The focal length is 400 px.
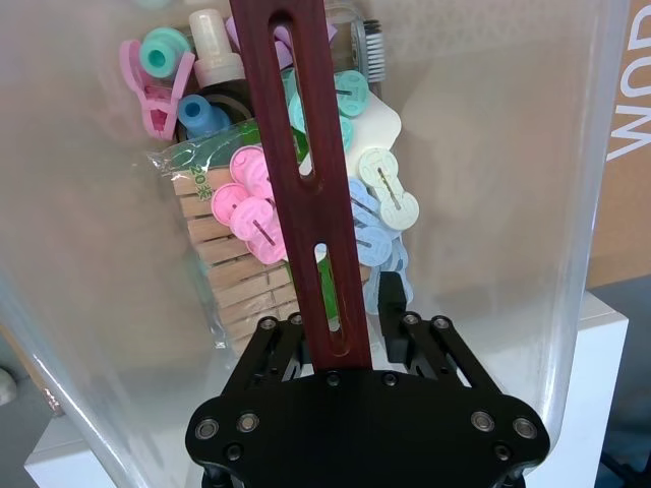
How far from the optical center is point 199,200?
231mm

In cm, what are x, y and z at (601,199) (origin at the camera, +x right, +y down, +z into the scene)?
(22.6, -3.6, 32.2)

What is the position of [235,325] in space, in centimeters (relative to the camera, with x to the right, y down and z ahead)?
(-5.8, 5.4, 26.4)

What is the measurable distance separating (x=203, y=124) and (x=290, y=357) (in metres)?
0.135

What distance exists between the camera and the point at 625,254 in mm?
353

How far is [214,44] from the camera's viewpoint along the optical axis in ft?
0.687

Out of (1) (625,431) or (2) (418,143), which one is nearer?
(2) (418,143)

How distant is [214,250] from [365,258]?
0.093 meters

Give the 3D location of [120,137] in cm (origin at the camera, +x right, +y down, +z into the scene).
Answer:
(-11.9, -6.2, 23.2)

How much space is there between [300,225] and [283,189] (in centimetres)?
1.1

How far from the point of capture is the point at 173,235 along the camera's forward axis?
0.277 meters

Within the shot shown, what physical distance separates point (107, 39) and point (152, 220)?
109 millimetres

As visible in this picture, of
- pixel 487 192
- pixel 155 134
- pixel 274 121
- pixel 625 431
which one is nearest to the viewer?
pixel 274 121

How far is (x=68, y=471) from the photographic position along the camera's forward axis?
308mm

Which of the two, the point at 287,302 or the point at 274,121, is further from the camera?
the point at 287,302

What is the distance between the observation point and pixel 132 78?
200 mm

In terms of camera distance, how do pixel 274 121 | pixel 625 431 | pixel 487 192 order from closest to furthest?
1. pixel 274 121
2. pixel 487 192
3. pixel 625 431

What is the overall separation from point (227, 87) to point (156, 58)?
4.0 cm

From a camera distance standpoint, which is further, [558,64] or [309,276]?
[558,64]

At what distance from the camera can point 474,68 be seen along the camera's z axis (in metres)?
0.259

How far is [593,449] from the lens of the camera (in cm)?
39.8

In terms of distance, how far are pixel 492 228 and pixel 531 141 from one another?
7.0 centimetres

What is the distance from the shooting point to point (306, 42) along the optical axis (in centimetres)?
9.1
